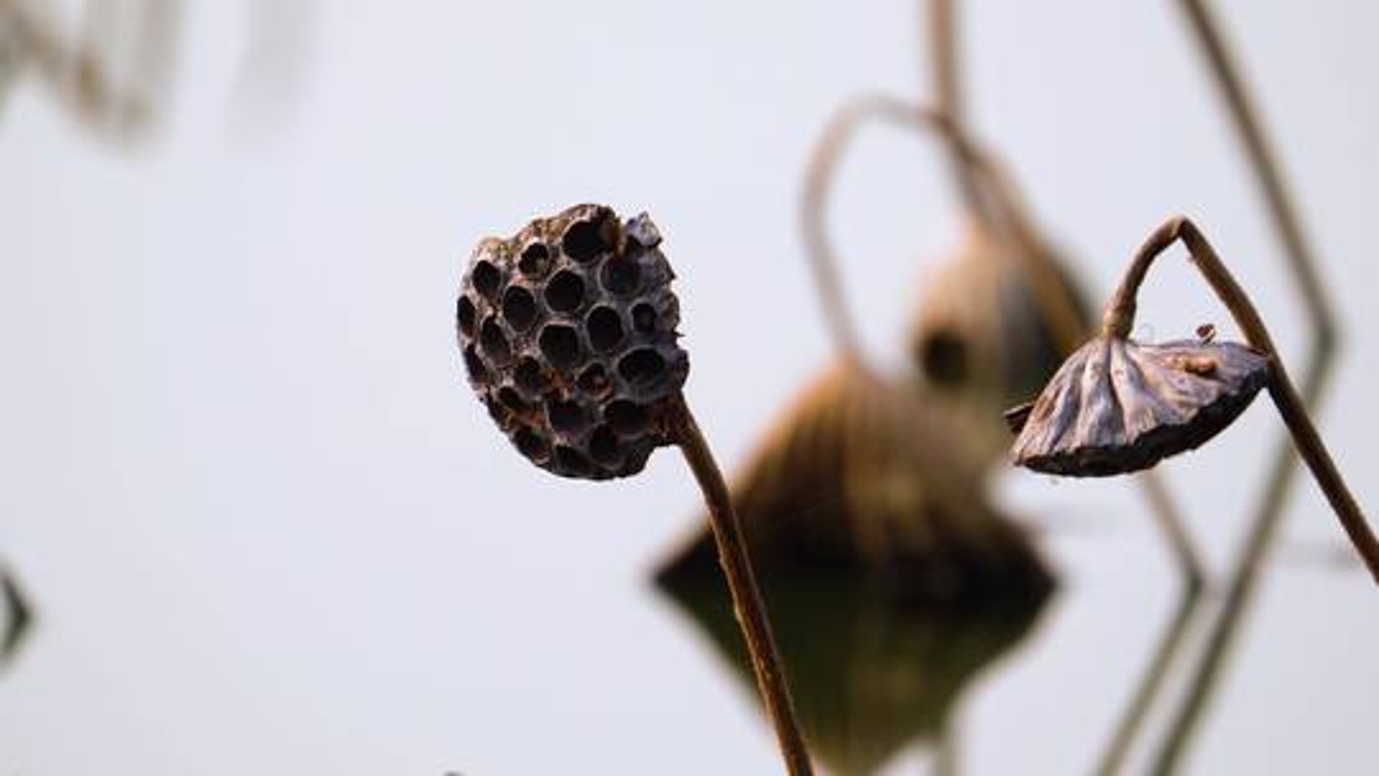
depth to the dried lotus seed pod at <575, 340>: 130 cm.
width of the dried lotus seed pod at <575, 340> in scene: 9 cm.
